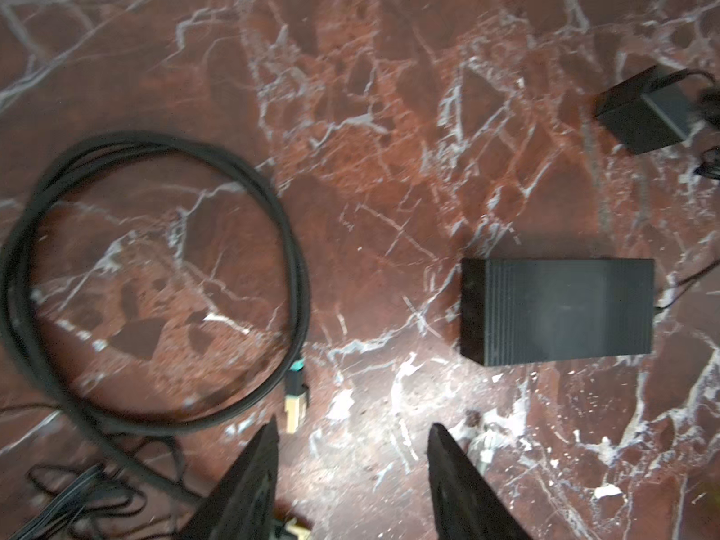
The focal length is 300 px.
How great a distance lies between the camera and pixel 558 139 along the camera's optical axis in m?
0.23

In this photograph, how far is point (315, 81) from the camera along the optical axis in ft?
0.63

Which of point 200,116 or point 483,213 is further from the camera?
point 483,213

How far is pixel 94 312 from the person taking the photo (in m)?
0.17

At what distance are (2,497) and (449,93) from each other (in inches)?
13.96

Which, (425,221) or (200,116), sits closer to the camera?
(200,116)

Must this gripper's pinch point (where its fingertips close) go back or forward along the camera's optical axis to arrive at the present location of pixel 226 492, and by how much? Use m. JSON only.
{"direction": "back", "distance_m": 0.028}

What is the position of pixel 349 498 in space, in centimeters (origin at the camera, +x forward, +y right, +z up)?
(21.0, -0.7, -14.7)

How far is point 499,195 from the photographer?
0.740ft

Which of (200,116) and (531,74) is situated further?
(531,74)

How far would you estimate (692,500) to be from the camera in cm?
28.2

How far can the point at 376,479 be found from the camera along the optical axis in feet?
0.70

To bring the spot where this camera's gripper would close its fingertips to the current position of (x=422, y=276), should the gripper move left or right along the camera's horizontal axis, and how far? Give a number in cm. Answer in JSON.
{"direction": "right", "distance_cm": 4.7}

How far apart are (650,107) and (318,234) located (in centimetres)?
24.2

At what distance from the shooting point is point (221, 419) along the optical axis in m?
0.18

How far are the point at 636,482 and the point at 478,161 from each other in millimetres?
291

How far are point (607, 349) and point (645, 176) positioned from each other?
5.63 inches

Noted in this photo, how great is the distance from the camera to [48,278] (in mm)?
165

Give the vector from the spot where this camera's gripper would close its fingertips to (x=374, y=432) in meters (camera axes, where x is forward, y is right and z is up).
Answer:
(0.118, 0.013, -0.055)

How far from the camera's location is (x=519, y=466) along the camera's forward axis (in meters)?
0.24

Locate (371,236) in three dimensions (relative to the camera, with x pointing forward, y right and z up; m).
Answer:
(0.205, 0.007, 0.021)

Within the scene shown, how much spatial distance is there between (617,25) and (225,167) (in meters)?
0.31

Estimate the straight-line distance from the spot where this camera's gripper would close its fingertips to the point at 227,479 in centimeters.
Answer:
3.7

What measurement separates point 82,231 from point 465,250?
0.24 m

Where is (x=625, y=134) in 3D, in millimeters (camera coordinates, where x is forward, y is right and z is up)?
(239, 205, 98)
